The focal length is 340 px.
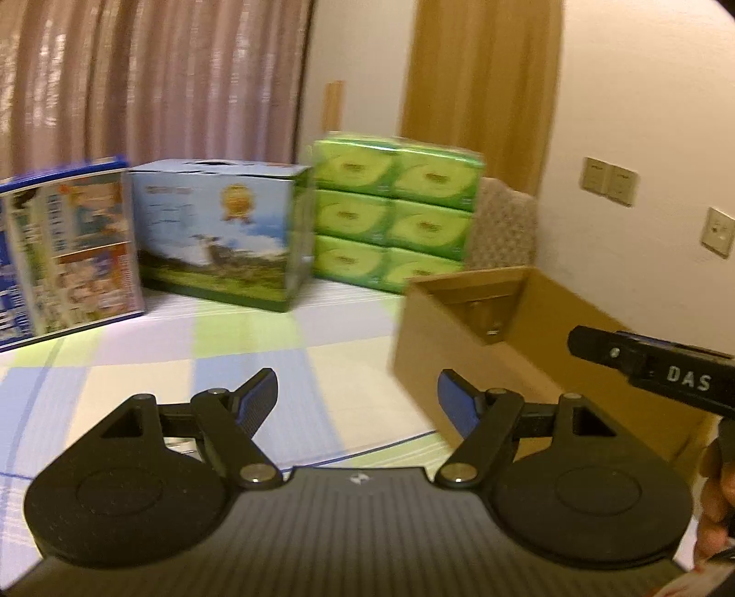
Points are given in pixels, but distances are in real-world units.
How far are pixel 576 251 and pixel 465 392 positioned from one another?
900 mm

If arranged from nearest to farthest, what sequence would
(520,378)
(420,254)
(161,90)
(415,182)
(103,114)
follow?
(520,378) < (415,182) < (420,254) < (103,114) < (161,90)

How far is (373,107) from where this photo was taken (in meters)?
0.726

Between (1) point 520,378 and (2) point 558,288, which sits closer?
(1) point 520,378

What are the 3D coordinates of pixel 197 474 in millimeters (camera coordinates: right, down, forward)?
(-32, 36, 55)

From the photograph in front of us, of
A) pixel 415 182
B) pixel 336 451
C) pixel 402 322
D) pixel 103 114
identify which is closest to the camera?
pixel 336 451

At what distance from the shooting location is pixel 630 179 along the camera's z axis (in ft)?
2.012

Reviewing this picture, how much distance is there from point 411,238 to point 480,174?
150 mm

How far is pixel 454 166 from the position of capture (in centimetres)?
47.7

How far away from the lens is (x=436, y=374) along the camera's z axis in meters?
0.323

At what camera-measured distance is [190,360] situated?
0.379 metres

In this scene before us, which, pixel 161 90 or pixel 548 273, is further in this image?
pixel 161 90

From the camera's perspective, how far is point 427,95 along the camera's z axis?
0.621 metres

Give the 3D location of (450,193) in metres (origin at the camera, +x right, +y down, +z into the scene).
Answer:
(0.139, -0.149, 0.494)

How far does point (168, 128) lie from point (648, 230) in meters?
1.601

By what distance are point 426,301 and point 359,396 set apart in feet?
0.440

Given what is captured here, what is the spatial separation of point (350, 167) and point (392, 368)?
310mm

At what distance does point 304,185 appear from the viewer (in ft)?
1.564

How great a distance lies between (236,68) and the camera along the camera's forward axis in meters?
1.053

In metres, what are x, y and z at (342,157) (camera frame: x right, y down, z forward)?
(-0.026, -0.209, 0.507)

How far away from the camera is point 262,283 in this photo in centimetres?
47.7

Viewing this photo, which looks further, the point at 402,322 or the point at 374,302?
the point at 374,302

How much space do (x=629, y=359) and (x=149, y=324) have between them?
528 mm
